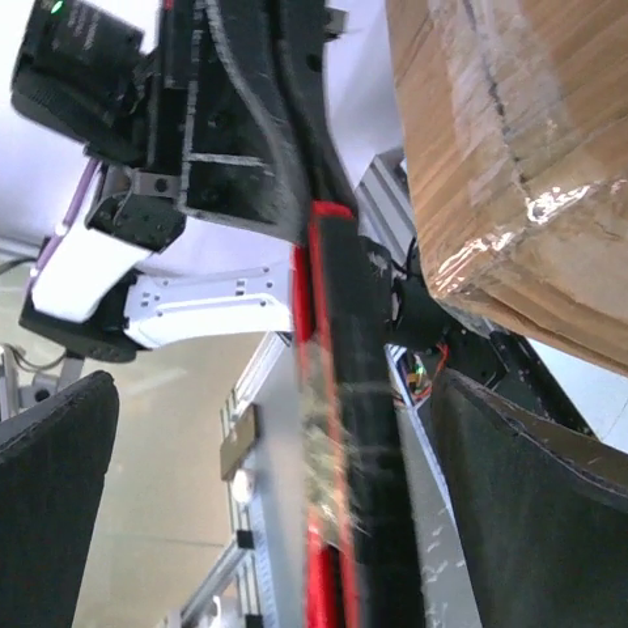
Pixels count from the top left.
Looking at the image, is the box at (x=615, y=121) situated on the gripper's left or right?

Right

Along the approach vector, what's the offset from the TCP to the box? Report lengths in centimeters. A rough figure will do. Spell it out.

Nine centimetres

